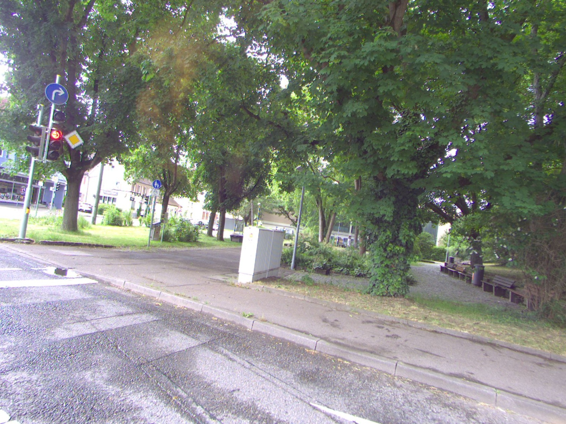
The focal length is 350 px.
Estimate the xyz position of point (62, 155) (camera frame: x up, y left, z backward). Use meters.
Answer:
(2.27, 9.18, -14.36)

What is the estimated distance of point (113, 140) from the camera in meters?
14.3

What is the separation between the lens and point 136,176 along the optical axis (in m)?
26.0

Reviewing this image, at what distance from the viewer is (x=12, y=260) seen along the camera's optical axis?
7673 millimetres

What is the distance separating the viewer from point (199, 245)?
20.6 m

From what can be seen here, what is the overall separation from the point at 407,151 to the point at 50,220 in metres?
20.1

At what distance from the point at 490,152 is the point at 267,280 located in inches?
222

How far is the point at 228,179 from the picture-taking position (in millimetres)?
25056

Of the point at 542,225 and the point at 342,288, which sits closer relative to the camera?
the point at 542,225

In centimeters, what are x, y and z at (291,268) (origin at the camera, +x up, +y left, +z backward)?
(-224, -35, -1436)

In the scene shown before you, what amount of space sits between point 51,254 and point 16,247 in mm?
1266

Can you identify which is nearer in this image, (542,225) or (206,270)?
(542,225)

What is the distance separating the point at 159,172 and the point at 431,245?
3249 cm

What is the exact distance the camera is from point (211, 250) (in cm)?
1857

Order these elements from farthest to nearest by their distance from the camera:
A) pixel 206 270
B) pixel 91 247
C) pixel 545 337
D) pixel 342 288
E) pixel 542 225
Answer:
pixel 91 247 > pixel 206 270 > pixel 342 288 > pixel 542 225 > pixel 545 337

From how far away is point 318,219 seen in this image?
4316 centimetres

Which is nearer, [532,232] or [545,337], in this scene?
[545,337]

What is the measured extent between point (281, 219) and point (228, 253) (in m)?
54.6

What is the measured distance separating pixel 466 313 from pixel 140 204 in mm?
61241

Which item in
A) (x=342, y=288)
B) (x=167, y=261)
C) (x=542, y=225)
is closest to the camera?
(x=542, y=225)

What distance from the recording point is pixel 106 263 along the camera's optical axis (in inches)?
354

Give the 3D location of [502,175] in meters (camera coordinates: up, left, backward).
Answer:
(0.63, -3.98, -6.44)

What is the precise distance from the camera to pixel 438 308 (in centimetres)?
844
